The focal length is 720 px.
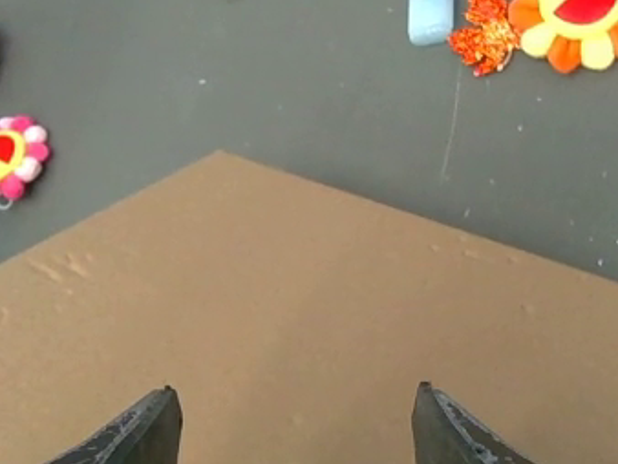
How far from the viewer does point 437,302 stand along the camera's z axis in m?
0.26

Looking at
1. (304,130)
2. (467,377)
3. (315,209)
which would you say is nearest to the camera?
(467,377)

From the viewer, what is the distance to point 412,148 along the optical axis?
1.219 feet

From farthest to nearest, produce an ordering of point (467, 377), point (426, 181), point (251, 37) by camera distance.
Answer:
point (251, 37)
point (426, 181)
point (467, 377)

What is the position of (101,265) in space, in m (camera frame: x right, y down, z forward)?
(-0.078, 0.013, 0.270)

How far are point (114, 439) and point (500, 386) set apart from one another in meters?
0.15

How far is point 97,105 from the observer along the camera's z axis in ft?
1.60

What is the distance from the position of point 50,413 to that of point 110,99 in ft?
1.03

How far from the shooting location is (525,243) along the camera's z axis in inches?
12.95

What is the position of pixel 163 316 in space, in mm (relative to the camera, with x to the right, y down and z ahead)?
(-50, 30, 247)

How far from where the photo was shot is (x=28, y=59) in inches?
21.23

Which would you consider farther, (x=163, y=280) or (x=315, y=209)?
(x=315, y=209)

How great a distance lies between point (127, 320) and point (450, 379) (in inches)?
4.35

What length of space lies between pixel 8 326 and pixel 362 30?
10.15 inches

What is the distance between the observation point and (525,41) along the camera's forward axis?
0.35 m

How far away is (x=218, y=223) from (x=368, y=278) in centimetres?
6.9

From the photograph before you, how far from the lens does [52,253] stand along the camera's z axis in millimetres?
275

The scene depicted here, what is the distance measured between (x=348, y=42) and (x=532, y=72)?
0.11m

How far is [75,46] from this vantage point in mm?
519

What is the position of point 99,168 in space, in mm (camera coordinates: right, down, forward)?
(-135, -40, 469)

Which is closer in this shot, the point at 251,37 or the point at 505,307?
the point at 505,307

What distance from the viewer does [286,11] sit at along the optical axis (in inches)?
17.33

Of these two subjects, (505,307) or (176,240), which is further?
(176,240)
